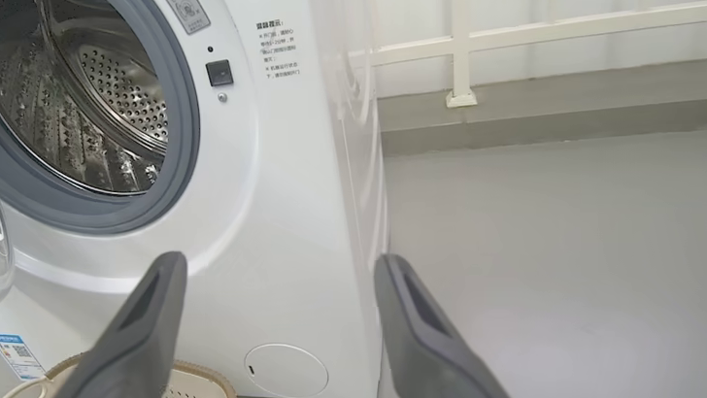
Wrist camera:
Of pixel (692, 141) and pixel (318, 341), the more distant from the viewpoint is pixel (692, 141).
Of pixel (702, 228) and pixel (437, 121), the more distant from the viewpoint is pixel (437, 121).
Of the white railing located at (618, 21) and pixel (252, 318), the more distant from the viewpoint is the white railing located at (618, 21).
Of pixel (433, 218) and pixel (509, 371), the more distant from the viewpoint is pixel (433, 218).
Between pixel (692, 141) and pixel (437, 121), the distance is fifty-two centimetres.
